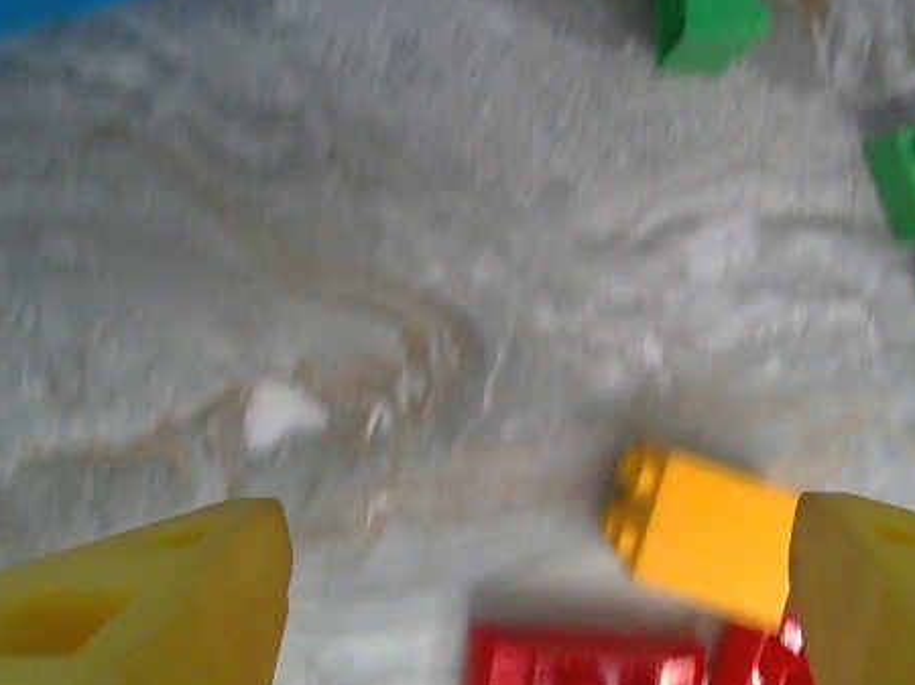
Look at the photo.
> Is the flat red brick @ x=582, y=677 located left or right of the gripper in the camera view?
right
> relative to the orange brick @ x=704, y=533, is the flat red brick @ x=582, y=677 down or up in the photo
down
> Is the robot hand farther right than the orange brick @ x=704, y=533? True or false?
false
